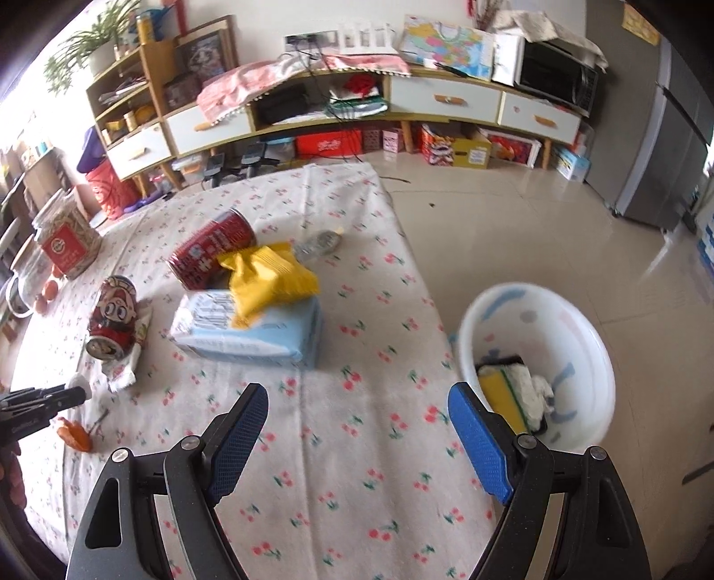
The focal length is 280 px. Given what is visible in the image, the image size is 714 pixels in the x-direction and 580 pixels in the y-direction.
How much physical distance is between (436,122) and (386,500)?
1284mm

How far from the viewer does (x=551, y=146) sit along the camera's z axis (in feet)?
3.320

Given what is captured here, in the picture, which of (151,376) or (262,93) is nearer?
(151,376)

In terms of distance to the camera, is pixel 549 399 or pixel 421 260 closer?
pixel 549 399

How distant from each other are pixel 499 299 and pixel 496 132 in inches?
46.23

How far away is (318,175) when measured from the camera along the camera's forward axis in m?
0.351

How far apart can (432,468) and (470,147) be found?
1.174 m

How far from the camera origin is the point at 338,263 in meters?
0.256

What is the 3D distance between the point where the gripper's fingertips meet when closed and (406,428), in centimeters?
7.0

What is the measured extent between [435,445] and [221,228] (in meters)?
0.257

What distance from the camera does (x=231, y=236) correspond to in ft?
0.770

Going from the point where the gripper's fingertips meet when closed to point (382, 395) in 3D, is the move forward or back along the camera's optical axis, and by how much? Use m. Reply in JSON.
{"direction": "forward", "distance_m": 0.059}

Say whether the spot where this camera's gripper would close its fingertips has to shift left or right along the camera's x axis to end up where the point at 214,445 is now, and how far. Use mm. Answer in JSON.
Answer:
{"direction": "left", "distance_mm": 44}

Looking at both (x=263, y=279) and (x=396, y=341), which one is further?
(x=396, y=341)

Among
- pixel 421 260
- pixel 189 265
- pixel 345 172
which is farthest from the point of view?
pixel 421 260

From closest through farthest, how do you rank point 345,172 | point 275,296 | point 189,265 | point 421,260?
1. point 275,296
2. point 189,265
3. point 345,172
4. point 421,260

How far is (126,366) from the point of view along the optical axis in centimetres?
17.7

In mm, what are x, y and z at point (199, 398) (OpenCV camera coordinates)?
(-127, 67, 187)

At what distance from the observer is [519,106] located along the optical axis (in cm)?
77.3

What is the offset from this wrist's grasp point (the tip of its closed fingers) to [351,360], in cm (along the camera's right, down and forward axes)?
(-0.6, -0.2, 7.3)

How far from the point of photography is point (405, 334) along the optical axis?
217mm

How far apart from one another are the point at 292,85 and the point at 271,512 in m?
1.313

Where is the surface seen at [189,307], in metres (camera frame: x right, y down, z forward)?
(-0.135, -0.006, 0.191)

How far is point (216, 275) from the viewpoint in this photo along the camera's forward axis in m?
0.239

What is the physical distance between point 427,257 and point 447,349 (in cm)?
53.6

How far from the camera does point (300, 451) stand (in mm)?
164

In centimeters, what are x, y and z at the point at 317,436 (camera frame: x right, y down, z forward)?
(-2.7, 8.2, 17.1)
